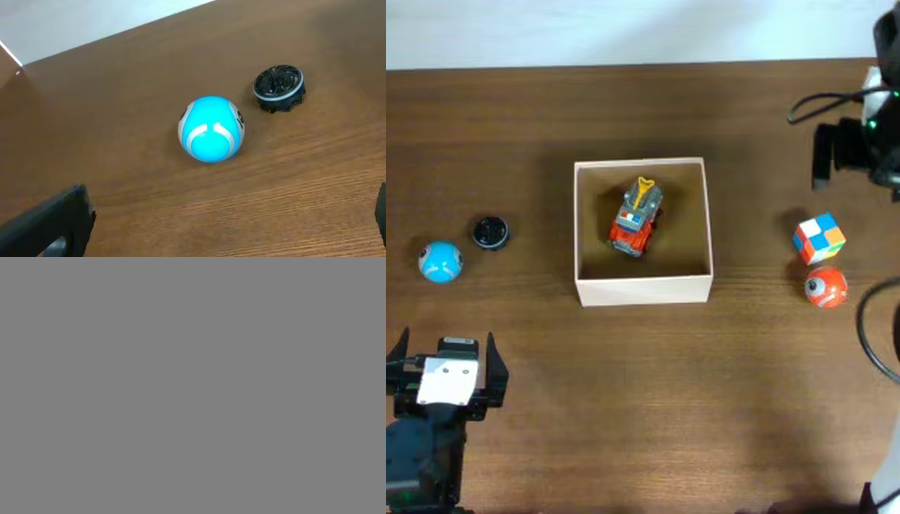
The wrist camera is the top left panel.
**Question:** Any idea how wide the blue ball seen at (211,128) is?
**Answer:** about 5.8 cm

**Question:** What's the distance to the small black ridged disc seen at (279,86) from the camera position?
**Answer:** about 30.4 cm

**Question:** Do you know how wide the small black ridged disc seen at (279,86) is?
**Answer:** about 5.2 cm

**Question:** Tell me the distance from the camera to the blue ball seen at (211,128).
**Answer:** about 25.0 cm

